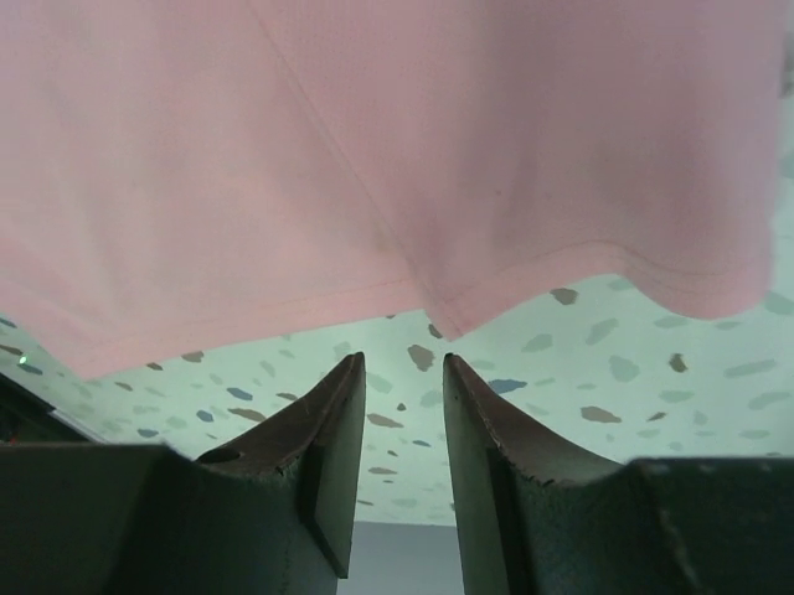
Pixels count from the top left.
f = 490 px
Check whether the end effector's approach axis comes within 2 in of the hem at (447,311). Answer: Yes
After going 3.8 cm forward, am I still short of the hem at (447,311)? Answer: Yes
